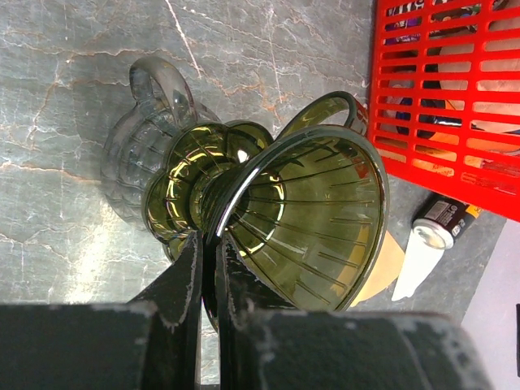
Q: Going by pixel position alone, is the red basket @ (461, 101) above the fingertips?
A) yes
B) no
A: A
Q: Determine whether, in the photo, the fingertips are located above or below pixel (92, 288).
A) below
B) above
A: B
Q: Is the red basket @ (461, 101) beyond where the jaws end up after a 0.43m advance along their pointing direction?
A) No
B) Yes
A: A
